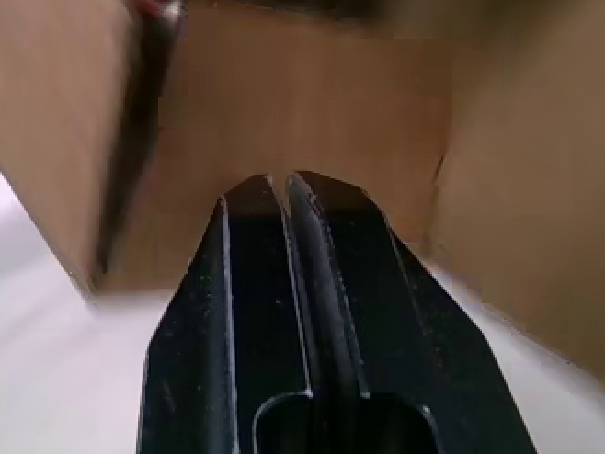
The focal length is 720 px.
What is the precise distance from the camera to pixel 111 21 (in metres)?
0.072

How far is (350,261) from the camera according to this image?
2.84 inches

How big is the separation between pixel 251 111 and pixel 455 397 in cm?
5.4

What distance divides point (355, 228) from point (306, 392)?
0.071ft

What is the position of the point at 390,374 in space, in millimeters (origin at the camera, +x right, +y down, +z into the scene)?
(7, 12, 63)

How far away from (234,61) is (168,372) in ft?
0.164

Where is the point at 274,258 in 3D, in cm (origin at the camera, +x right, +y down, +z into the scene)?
(-0.3, 0.3, 7.2)

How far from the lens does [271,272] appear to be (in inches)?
2.77

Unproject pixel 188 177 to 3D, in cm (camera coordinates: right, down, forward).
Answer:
(-1.6, -0.7, 10.2)

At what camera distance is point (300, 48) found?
10.2 cm

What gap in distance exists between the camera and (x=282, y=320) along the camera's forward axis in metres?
0.066

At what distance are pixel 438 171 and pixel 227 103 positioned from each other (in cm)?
4.2

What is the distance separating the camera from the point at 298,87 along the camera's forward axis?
105 millimetres

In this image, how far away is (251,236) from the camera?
0.074m

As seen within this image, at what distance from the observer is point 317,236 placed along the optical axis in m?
0.076

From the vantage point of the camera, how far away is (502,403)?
64 millimetres
